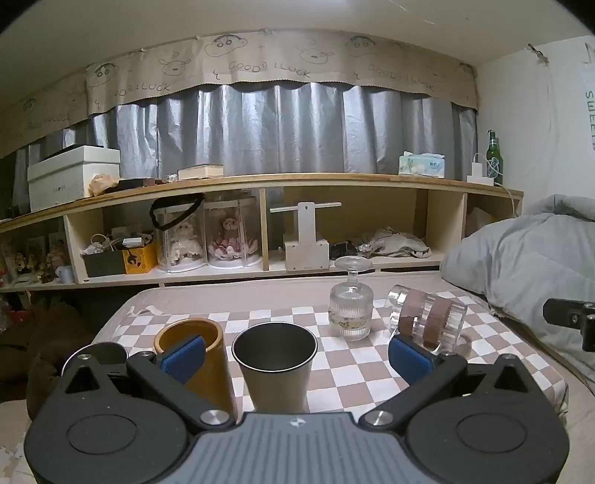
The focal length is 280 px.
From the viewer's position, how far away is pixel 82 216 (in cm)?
78.2

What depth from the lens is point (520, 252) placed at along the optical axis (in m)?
0.553

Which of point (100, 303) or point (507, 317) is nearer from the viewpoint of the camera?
point (507, 317)

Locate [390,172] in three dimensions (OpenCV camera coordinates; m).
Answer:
(0.396, -0.420, 1.081)

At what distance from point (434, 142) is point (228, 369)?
1.230m

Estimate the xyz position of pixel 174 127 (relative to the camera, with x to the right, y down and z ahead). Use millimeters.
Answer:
(-501, -589, 947)

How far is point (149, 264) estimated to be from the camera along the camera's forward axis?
861 mm

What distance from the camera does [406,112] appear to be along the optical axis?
3.323 ft

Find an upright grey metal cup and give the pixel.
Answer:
(274, 369)

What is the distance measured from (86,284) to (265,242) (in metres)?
0.669

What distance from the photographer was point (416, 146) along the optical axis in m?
1.065

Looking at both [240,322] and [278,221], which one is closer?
[240,322]

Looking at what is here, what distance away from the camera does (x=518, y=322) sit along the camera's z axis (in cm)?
50.8

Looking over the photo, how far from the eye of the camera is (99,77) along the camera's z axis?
75.7cm

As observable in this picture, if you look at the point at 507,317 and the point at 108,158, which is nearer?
the point at 507,317

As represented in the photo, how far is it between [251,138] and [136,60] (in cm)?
66.1

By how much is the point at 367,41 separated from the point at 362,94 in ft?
0.880

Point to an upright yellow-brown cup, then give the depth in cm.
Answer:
(215, 371), 24.6 cm

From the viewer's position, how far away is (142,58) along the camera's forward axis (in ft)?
2.516
